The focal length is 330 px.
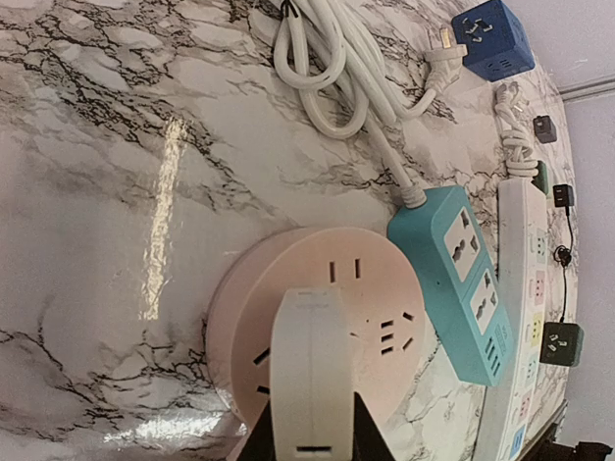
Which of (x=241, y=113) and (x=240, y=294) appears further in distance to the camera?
(x=241, y=113)

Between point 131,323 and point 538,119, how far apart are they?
0.517 meters

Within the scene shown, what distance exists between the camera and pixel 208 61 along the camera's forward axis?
13.2cm

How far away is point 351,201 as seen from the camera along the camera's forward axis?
0.173 m

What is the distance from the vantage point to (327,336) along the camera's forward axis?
0.211 ft

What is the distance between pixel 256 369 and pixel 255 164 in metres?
0.086

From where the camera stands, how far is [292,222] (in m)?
0.152

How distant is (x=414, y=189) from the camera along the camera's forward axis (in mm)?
181

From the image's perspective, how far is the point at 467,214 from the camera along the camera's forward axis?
0.606ft

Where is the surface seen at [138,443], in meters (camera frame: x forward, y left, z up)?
(0.103, 0.069, -0.086)

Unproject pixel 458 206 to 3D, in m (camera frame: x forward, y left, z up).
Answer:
(0.180, -0.088, 0.014)

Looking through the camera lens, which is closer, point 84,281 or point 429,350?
point 84,281

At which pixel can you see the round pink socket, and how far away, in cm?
[370,288], 13.0 cm

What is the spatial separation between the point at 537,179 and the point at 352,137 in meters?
0.282

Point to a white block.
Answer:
(308, 366)

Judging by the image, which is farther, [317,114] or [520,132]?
[520,132]

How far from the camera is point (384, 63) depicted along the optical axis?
156 millimetres

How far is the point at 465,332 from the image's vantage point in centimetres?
19.0

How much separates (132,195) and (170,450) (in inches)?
4.17
